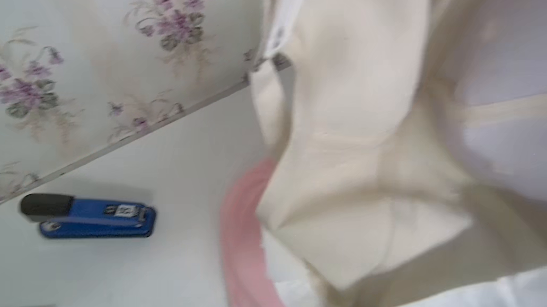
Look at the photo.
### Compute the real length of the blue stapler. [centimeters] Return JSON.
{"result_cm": 15.1}

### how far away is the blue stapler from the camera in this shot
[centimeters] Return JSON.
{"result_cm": 42.4}

